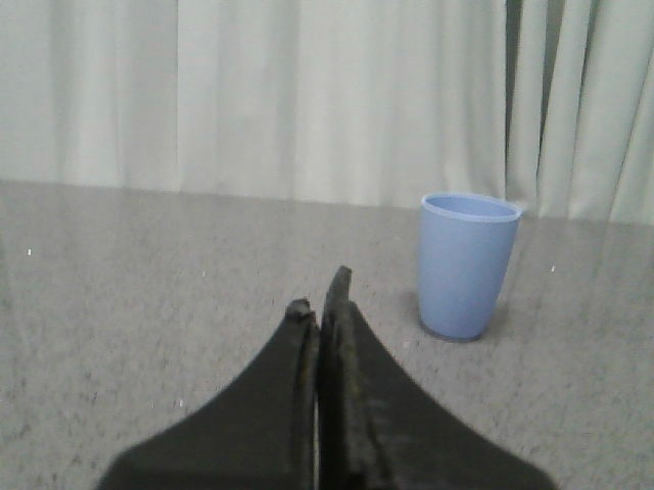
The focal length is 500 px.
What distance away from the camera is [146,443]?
62 millimetres

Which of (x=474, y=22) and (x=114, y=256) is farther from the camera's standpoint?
(x=474, y=22)

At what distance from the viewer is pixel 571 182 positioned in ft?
2.679

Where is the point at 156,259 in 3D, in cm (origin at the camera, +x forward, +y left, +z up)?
(53.1, 18.1, -4.0)

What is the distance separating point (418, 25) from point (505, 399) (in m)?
0.563

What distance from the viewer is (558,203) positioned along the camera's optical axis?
2.696 ft

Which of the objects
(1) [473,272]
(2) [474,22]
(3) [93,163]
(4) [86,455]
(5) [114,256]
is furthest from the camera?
(3) [93,163]

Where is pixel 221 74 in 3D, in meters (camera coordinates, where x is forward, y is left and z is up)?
(0.738, 0.156, 0.218)

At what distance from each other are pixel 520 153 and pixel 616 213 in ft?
0.657

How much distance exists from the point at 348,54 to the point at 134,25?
1.010ft

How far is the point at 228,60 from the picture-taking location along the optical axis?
73.3 centimetres

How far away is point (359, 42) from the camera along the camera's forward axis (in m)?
0.737

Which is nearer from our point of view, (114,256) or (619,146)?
(114,256)

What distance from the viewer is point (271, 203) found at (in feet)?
2.576

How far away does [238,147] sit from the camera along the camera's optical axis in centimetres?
77.6

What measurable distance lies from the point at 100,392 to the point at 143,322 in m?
0.092

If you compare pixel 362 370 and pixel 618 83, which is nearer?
pixel 362 370

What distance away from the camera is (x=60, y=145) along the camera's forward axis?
770 mm

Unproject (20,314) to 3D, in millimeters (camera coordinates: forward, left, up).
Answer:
(400, 243, -73)

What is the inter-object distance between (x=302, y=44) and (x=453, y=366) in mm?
532

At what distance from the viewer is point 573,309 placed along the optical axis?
1.600 feet

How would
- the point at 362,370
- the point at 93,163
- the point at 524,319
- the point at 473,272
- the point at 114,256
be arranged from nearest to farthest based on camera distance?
1. the point at 362,370
2. the point at 473,272
3. the point at 524,319
4. the point at 114,256
5. the point at 93,163

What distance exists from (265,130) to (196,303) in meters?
0.393
